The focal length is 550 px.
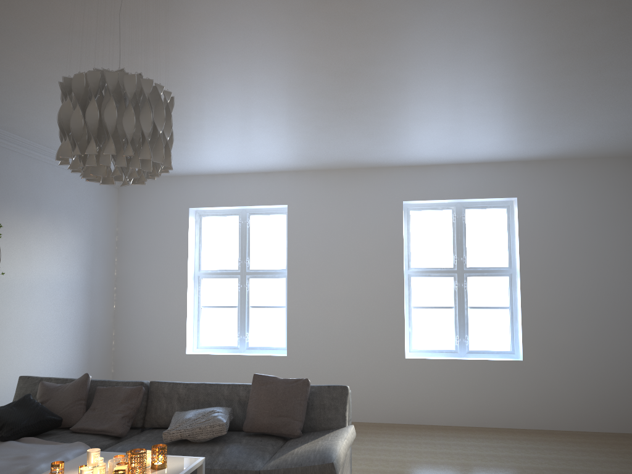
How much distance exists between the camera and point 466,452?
478 cm

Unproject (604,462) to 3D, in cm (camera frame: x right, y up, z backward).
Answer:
(236, -177, -448)

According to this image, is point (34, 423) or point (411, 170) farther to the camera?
point (411, 170)

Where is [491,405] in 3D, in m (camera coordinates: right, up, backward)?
(1.82, -1.66, -5.69)

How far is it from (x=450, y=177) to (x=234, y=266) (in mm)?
2714

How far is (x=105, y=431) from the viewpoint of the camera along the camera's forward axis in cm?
367

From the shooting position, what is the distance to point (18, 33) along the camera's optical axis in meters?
2.98

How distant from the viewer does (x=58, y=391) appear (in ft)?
13.1

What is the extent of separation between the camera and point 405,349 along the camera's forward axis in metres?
5.90

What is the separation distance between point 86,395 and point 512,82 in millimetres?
3697

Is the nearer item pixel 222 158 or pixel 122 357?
pixel 222 158

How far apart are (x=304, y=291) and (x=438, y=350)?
162cm

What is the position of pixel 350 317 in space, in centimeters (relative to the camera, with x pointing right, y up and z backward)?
(38, -79, -604)

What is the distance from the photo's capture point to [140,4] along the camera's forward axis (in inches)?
106

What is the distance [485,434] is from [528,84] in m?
3.40

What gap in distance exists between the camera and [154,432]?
12.4ft

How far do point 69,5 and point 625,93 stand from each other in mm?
3611

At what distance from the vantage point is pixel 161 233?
654cm

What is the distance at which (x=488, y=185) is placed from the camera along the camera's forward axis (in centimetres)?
589

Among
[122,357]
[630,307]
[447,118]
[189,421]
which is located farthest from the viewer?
[122,357]

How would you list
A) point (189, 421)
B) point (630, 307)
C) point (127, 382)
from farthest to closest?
point (630, 307) > point (127, 382) > point (189, 421)

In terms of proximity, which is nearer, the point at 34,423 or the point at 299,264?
the point at 34,423

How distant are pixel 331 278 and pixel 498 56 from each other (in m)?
3.34
